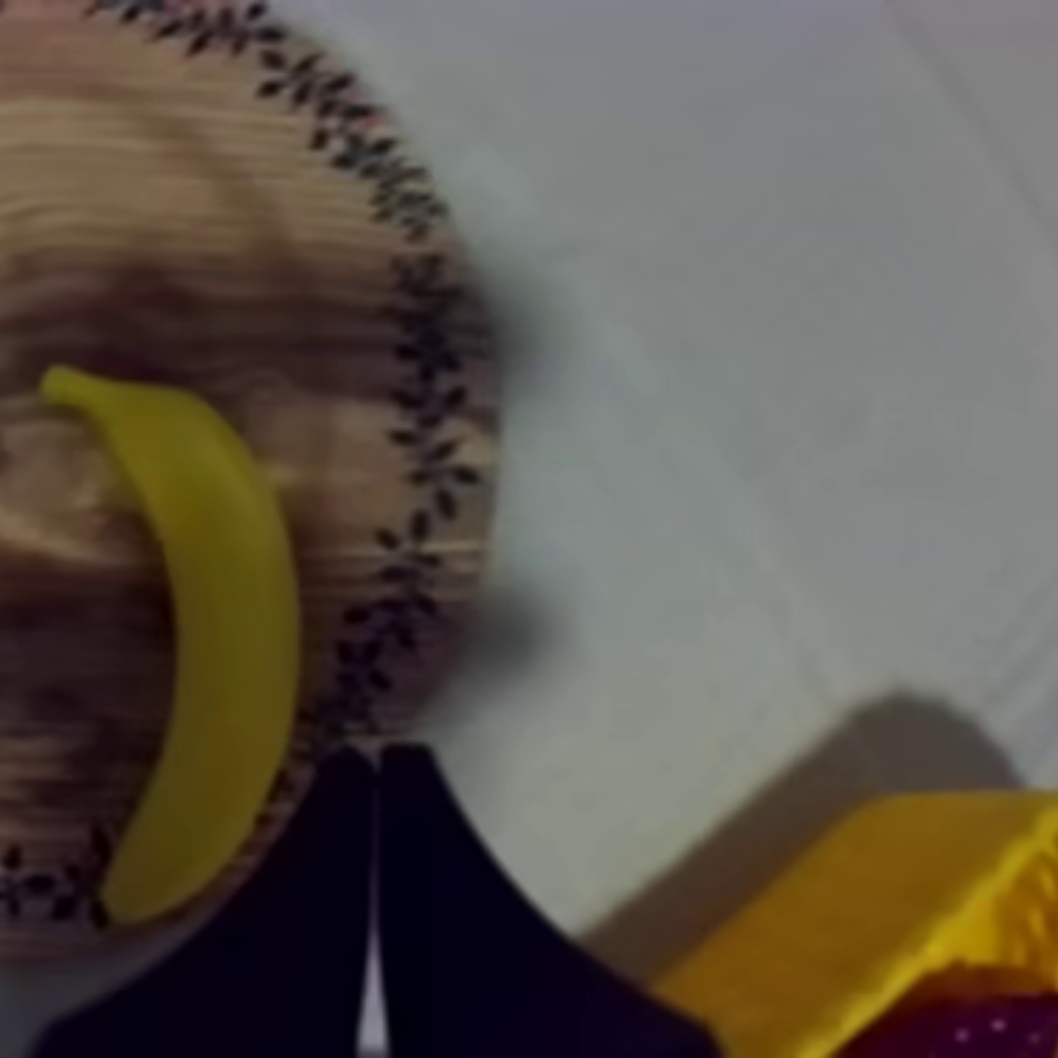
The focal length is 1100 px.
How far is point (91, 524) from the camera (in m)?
0.288
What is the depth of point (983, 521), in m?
0.355
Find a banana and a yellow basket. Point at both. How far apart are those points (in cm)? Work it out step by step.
Banana: pixel (181, 454), depth ≈ 26.5 cm
Yellow basket: pixel (870, 924), depth ≈ 24.7 cm
Difference across the image ≈ 20.9 cm
Depth difference = 26.5 − 24.7 = 1.8 cm
Straight-line distance = √(difference across the image² + depth difference²) = √(20.9² + 1.8²) = 21.0 cm
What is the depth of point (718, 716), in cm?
32.8
